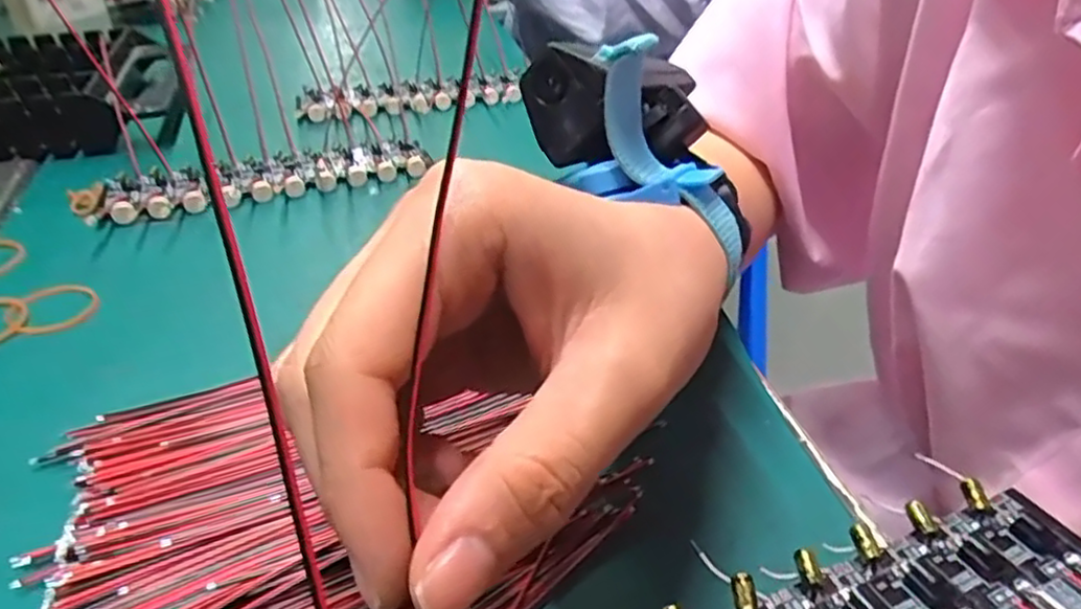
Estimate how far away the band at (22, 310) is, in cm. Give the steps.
Edge pixels: (3, 319), (100, 300)
Physical span ~ 4.0 cm
Apparent span = sqrt((100 - 3)**2 + (319 - 300)**2) = 99 px
Focal length ~ 730 px
Distance from the camera = focal length * physical span / apparent span = 730 * 4.0 / 99 = 29.5 cm
